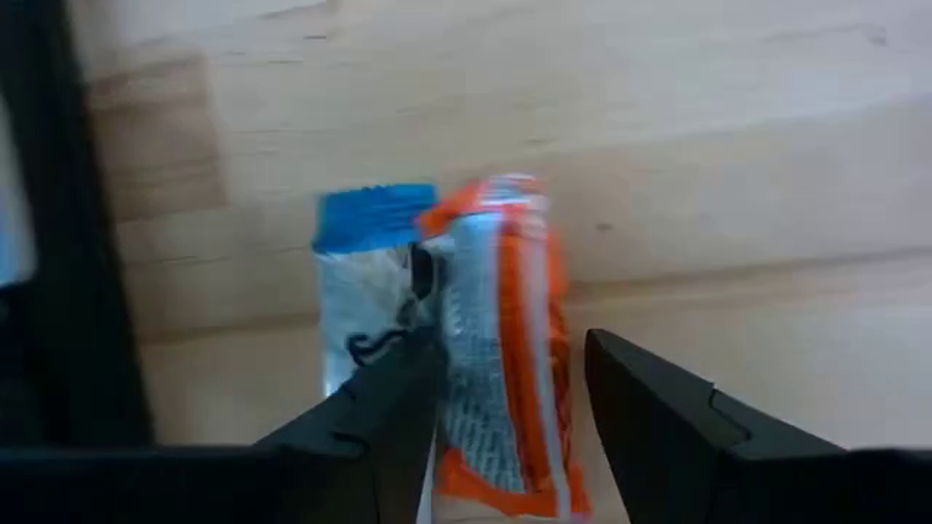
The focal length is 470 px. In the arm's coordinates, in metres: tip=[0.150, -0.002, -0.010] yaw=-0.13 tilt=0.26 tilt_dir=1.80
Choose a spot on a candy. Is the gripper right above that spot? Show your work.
Candy: pixel (495, 342)
Where the gripper would land: (513, 348)
Error right in the picture ≈ -0.003 m
Error up in the picture ≈ 0.007 m
Picture right, in the arm's axes = (cos(yaw), sin(yaw)) = (cos(-0.13), sin(-0.13)) = (0.992, -0.130)
Picture up, in the arm's axes = (-sin(yaw), cos(yaw)) = (0.130, 0.992)
Move = error right × picture right + error up × picture up = -0.003 × (0.992, -0.130) + 0.007 × (0.130, 0.992) = (-0.002, 0.007) m
New position = tip + move = (0.150, -0.002) + (-0.002, 0.007) = (0.148, 0.005) m
Length of the move = √((-0.002)² + 0.007²) = 0.007 m
Lined up (within 0.02 m)? 0.007 < 0.02, so yes
